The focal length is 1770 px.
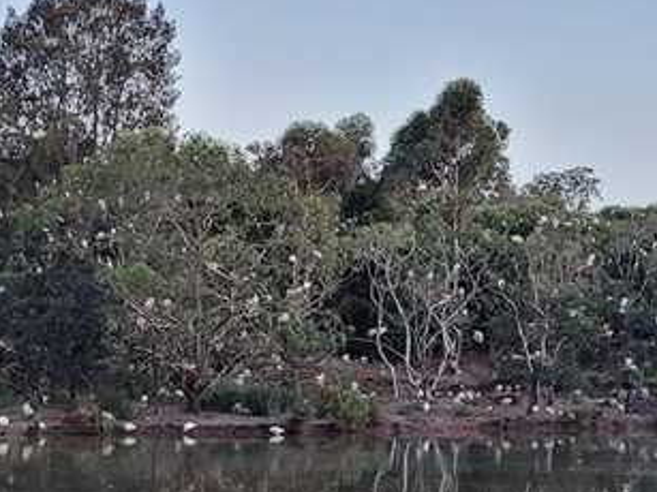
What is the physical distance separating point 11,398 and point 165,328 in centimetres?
218

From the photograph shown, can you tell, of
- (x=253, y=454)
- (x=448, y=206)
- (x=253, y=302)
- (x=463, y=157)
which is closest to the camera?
(x=253, y=454)

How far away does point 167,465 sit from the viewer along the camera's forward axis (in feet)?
56.5

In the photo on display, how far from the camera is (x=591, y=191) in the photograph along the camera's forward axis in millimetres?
33268

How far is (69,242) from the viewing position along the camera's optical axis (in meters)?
24.9

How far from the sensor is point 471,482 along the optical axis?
647 inches

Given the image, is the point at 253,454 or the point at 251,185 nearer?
the point at 253,454

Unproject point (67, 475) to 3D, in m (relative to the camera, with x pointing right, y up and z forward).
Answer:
(-2.34, -2.06, 15.72)

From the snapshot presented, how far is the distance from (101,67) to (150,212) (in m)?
11.5

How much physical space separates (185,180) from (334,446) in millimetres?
5863

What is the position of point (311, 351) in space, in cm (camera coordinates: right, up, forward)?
(-23, -141, 2363)

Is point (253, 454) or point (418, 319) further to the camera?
point (418, 319)

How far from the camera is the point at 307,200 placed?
26450 millimetres

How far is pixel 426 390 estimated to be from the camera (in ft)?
84.2

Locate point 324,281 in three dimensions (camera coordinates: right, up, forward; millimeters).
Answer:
(-61, -501, 25092)

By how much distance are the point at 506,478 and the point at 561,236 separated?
10.2m

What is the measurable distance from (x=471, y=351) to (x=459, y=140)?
5.39m

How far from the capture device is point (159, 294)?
22606 mm

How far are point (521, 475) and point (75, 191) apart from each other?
10.8m

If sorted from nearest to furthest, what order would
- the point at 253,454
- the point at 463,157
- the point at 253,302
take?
the point at 253,454
the point at 253,302
the point at 463,157

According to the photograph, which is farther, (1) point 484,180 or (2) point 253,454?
(1) point 484,180

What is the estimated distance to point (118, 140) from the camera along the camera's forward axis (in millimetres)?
26758

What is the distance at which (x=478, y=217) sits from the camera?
28834 millimetres
